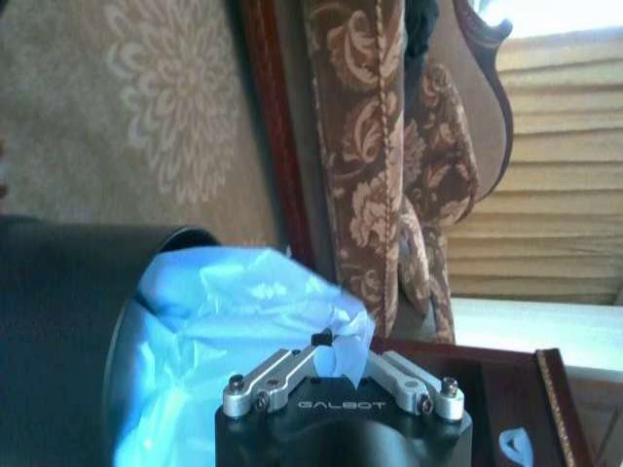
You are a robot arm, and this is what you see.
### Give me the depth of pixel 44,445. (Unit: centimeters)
I'd say 25.5 centimeters.

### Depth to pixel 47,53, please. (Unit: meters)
Roughly 0.425 meters.

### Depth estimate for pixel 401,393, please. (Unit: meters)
Its depth is about 0.128 meters.

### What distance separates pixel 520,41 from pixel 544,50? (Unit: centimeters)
~16.7 centimeters

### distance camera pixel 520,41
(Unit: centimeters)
Looks like 201.2 centimeters.

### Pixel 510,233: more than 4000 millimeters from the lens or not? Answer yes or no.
No.

